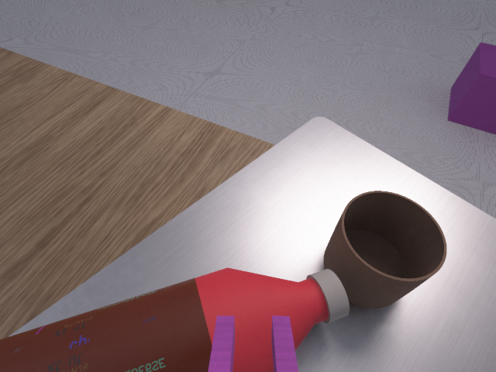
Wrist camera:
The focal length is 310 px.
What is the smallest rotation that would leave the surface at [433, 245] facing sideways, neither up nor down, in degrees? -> 0
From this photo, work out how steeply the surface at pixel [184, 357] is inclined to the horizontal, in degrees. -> 20
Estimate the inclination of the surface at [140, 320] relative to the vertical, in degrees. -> 70
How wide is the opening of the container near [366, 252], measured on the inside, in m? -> 0.063
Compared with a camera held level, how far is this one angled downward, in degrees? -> 52
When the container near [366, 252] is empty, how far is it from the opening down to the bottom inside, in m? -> 0.051
